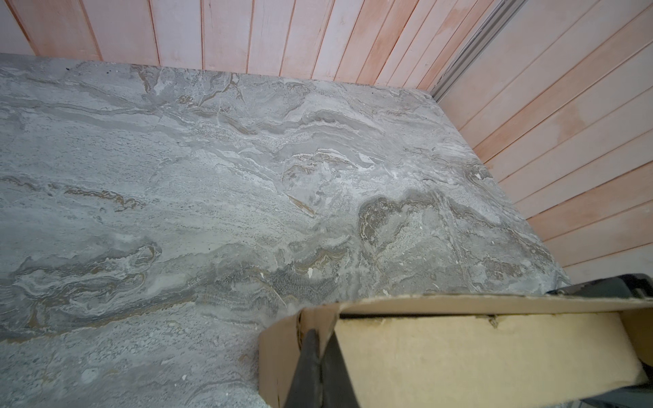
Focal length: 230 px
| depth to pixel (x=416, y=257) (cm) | 39 |
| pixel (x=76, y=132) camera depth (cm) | 27 |
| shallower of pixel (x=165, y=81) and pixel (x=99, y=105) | pixel (x=99, y=105) |
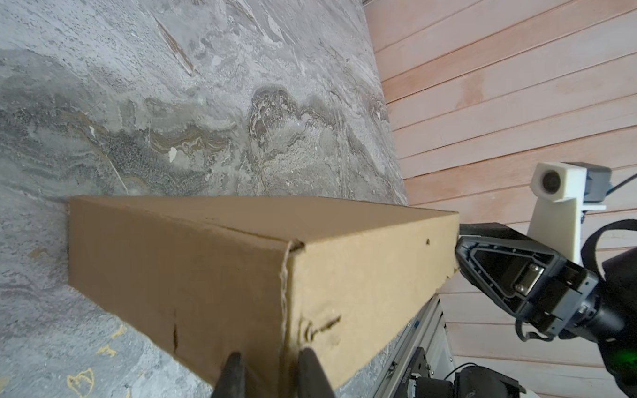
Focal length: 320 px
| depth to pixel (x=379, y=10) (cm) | 81 |
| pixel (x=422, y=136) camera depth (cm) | 82 |
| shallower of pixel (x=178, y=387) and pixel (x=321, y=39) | pixel (x=178, y=387) |
